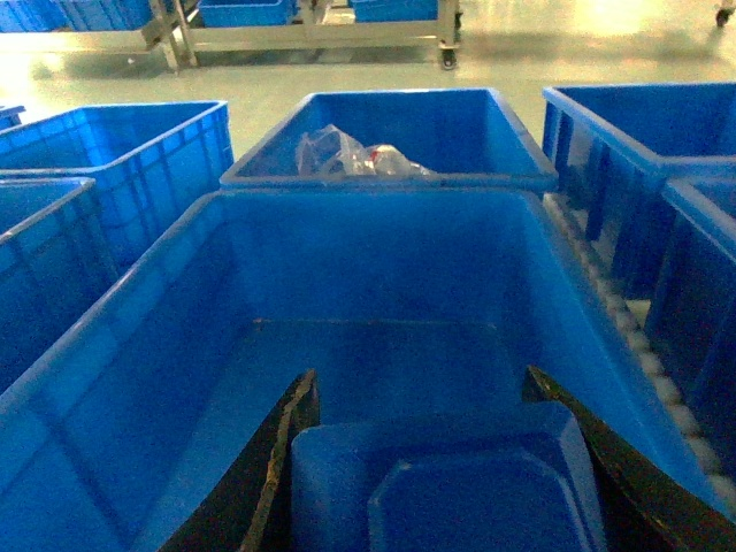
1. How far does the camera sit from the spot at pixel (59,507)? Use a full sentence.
From the viewpoint of this photo, the spot at pixel (59,507) is 0.25 metres away.
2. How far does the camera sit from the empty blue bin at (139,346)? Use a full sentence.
From the viewpoint of this photo, the empty blue bin at (139,346) is 0.32 metres away.
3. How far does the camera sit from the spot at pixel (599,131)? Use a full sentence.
From the viewpoint of this photo, the spot at pixel (599,131) is 0.57 metres away.
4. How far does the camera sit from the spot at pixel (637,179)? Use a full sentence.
From the viewpoint of this photo, the spot at pixel (637,179) is 0.48 metres away.
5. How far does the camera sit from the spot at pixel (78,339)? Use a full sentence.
From the viewpoint of this photo, the spot at pixel (78,339) is 0.27 metres away.
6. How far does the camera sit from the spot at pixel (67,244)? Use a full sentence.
From the viewpoint of this photo, the spot at pixel (67,244) is 0.47 metres away.
